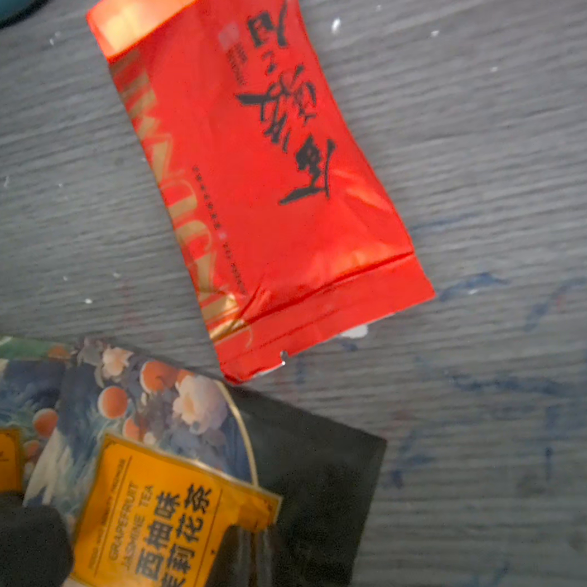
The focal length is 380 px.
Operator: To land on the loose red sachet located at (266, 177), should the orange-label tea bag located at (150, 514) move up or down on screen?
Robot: up
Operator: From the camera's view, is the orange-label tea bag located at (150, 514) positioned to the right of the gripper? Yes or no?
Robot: no
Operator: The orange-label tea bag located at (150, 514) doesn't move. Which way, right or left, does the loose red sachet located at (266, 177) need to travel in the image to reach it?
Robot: left
